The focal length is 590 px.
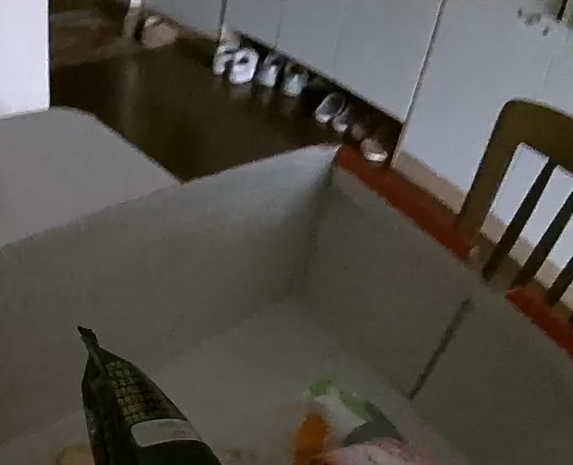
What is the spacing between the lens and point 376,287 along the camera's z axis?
324mm

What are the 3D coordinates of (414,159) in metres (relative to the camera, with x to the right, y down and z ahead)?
(0.456, -0.266, 2.076)

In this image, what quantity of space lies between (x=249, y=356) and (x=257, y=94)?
2211 mm

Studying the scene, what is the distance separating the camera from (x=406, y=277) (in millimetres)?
306

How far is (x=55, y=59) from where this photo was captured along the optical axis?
7.749ft

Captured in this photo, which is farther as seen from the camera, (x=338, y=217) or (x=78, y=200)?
(x=78, y=200)

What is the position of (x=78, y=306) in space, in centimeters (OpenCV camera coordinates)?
(-8.9, 3.1, 24.3)

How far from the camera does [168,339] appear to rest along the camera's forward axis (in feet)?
1.00

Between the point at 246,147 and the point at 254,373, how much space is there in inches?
71.13

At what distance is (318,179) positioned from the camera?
320mm

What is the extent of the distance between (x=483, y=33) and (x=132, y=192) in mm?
1605

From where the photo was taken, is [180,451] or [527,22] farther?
[527,22]

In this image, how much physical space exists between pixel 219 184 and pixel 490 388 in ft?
0.55

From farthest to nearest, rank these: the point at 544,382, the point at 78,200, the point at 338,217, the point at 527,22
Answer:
the point at 527,22
the point at 78,200
the point at 338,217
the point at 544,382

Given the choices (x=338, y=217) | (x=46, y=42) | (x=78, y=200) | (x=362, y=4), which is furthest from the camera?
(x=362, y=4)

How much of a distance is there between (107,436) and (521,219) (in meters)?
0.83

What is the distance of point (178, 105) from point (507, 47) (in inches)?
48.07

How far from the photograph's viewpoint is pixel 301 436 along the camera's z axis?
23.9 centimetres

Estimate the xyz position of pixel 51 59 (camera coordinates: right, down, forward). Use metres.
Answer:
(-0.970, -0.787, 2.366)

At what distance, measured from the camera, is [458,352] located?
29.4 centimetres

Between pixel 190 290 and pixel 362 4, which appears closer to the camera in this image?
pixel 190 290

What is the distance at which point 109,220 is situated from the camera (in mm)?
234

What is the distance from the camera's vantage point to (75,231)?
223 millimetres
